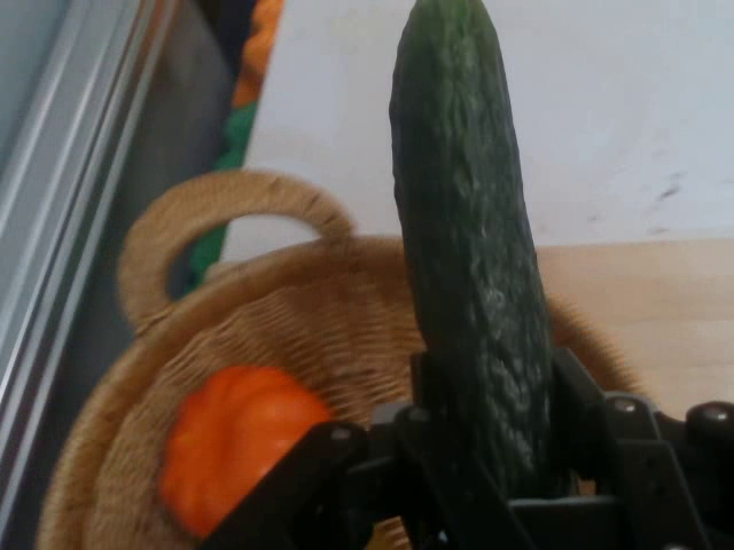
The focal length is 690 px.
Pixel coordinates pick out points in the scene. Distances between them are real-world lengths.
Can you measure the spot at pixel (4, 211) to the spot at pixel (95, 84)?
Roughly 11.3 centimeters in a straight line.
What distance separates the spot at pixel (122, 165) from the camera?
Approximately 51.1 centimeters.
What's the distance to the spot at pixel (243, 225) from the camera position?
Its depth is about 40.5 centimeters.
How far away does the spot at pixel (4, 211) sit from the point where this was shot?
The spot at pixel (4, 211) sits about 44.2 centimeters away.
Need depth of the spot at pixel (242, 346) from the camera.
I'd say 31.8 centimeters.
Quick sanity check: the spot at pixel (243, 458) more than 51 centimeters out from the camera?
No.
